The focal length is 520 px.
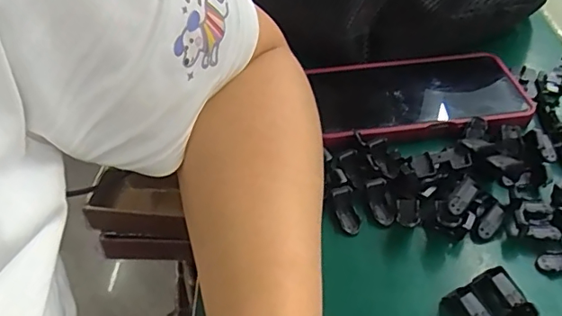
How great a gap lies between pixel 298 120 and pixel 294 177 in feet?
0.130

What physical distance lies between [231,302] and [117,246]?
627 mm

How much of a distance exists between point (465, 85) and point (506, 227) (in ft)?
0.511

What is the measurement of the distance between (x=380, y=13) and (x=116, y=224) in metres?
0.541

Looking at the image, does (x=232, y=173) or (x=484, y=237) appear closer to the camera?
(x=232, y=173)

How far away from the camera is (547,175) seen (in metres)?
0.323

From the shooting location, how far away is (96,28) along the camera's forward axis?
0.727 ft

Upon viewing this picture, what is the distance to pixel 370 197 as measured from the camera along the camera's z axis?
1.062 ft

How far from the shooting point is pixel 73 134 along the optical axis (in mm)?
246

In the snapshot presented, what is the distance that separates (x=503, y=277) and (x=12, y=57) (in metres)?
0.252

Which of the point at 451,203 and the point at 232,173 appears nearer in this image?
the point at 232,173

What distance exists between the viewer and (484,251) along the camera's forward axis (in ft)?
1.001

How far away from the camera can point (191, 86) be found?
0.272 meters

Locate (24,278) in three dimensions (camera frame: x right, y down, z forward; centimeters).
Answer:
(-11.1, 5.2, 22.7)

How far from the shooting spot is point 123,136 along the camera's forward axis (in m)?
0.263

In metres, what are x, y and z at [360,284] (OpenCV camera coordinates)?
(0.044, 0.071, 0.289)

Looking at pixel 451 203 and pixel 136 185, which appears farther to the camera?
pixel 136 185

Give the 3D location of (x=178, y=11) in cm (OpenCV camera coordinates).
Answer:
(-5.0, -7.1, 25.2)

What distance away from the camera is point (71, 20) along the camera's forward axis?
212mm

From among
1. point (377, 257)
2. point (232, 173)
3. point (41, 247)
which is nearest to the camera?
point (41, 247)

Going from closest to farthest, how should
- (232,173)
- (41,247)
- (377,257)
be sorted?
(41,247) < (232,173) < (377,257)

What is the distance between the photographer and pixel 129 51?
0.775ft

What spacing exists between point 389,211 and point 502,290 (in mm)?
79
